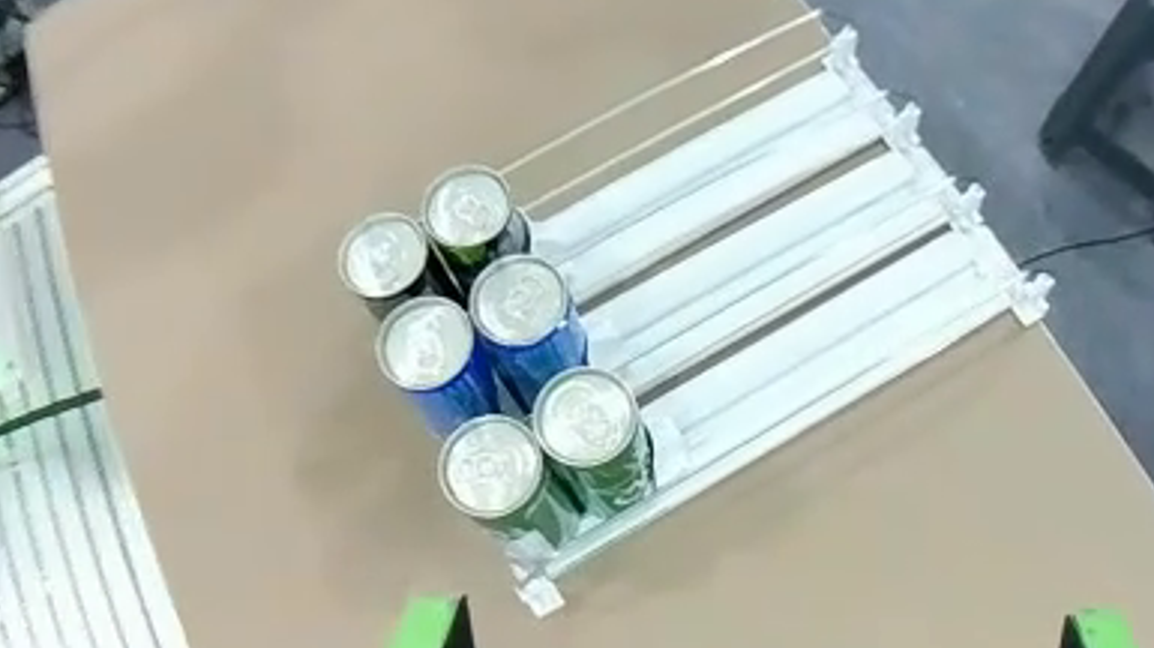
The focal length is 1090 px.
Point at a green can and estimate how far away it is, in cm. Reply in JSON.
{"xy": [585, 415], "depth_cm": 55.6}
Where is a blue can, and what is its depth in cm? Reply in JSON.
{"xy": [433, 361], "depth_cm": 58.0}
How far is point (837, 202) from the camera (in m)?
0.732
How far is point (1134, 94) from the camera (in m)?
1.713
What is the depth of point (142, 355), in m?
0.773
